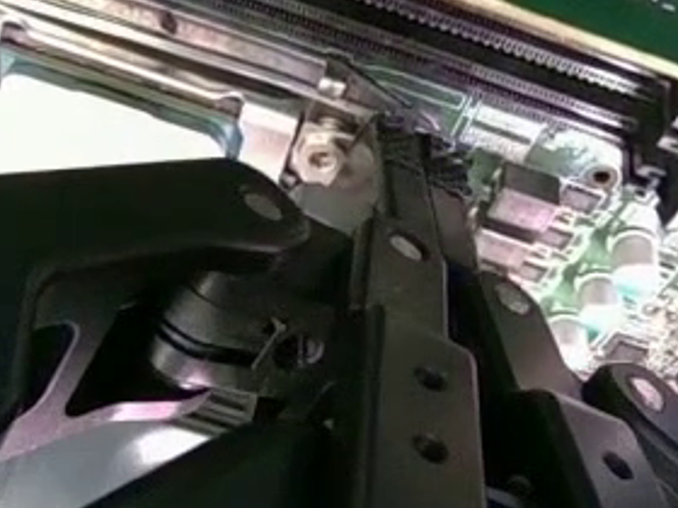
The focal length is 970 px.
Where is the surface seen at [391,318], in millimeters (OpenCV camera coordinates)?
(5, 6, 98)

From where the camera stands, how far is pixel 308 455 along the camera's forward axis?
8.4 centimetres

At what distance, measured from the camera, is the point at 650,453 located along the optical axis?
110 mm

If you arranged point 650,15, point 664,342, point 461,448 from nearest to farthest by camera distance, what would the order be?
1. point 461,448
2. point 650,15
3. point 664,342

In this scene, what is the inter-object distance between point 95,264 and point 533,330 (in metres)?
0.06

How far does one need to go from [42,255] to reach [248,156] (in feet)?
0.25

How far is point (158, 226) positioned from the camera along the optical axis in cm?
9.9

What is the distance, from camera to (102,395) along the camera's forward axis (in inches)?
4.22

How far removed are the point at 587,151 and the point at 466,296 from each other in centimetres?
4.7

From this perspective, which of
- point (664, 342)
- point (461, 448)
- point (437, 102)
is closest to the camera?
point (461, 448)

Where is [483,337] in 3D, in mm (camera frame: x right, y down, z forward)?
(17, 10, 115)

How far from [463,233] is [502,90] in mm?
25

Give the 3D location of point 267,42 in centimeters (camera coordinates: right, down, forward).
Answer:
(-1.1, -3.2, 14.6)

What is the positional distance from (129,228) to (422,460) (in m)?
0.04

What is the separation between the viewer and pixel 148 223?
0.10 metres

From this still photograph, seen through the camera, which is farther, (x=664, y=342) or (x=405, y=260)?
(x=664, y=342)

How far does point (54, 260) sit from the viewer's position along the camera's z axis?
3.43 inches

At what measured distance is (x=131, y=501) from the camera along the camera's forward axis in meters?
0.07

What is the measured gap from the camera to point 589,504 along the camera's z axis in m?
0.09

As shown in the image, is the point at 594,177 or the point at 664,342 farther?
the point at 664,342

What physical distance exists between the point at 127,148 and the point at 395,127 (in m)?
0.05

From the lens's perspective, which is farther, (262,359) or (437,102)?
(437,102)

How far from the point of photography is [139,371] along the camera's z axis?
4.31 inches
